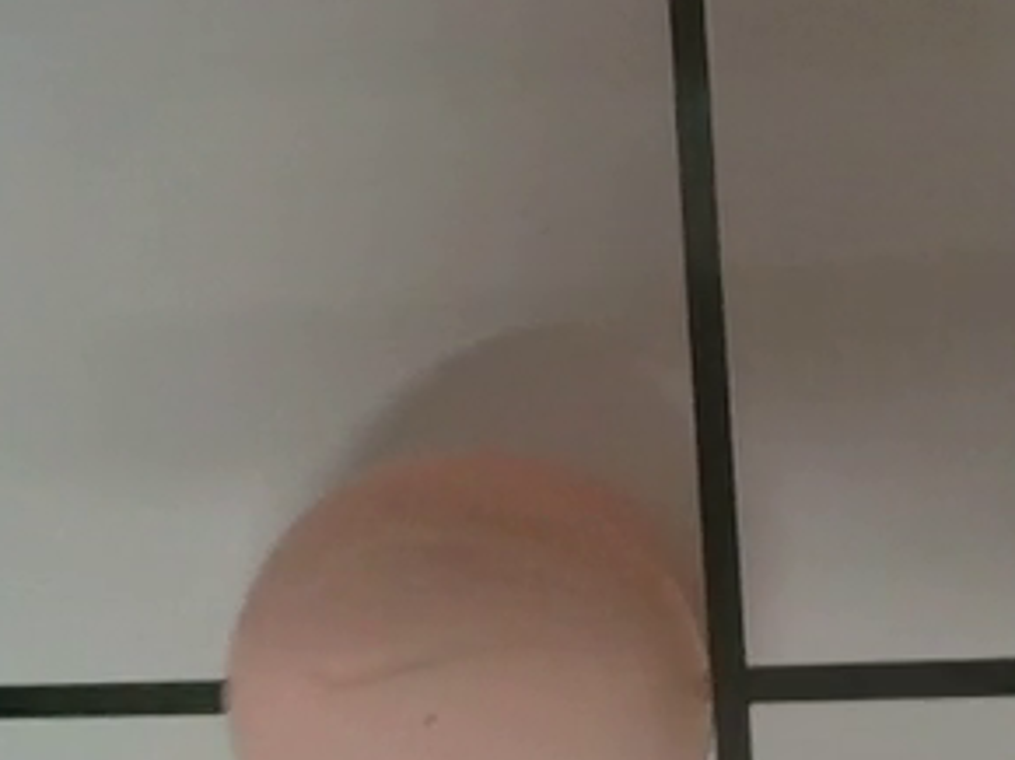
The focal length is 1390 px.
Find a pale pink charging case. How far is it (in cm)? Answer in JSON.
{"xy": [470, 695], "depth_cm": 13.1}
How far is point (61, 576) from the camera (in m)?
0.162
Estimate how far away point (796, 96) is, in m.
0.147
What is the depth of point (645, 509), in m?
0.148
